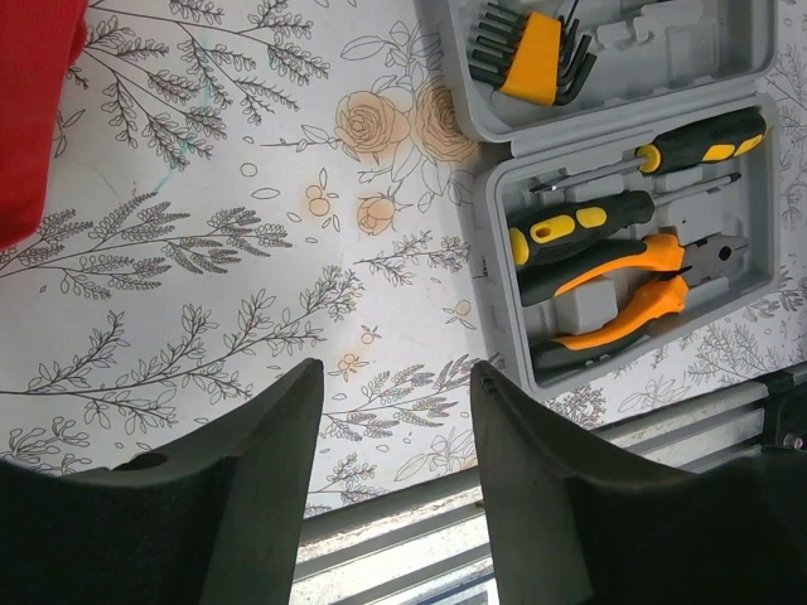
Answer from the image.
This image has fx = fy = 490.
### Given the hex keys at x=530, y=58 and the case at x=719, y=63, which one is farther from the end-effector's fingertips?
The case.

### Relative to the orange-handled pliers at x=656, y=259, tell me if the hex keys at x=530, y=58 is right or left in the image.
Left.

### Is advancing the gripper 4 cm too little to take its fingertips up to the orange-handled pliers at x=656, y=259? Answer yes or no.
Yes.

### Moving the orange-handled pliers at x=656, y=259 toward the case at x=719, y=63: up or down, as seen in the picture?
Up.

